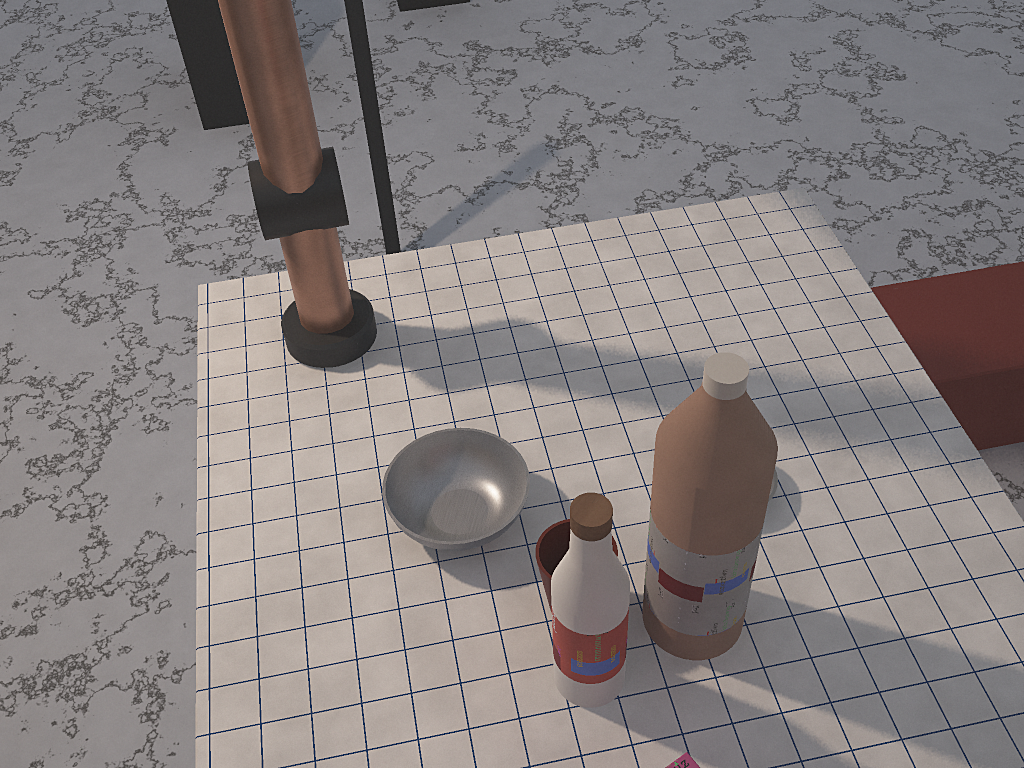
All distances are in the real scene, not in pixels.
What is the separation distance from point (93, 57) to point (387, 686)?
10.271 feet

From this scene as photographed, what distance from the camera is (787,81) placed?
10.492 feet

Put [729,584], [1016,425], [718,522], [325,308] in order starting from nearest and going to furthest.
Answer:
1. [718,522]
2. [729,584]
3. [325,308]
4. [1016,425]

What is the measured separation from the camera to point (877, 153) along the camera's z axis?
2.928 metres

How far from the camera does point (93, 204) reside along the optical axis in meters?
2.930

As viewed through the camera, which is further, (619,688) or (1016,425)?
(1016,425)

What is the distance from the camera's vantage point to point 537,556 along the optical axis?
91.1 cm

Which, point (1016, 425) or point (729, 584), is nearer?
point (729, 584)

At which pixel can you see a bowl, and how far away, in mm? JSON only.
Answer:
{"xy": [456, 488], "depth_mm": 1063}

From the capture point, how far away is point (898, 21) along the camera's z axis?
3.410 metres

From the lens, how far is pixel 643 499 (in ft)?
3.439

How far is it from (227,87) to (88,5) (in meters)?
1.039

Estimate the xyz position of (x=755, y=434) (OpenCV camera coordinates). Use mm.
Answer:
(170, 35, 755)

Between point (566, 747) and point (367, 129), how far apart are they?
1.771 meters

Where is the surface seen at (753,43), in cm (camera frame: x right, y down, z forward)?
(74.7, -105.4, 335.8)

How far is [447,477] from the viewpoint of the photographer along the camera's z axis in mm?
1068

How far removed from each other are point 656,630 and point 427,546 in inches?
8.60

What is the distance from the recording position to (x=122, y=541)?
7.029ft
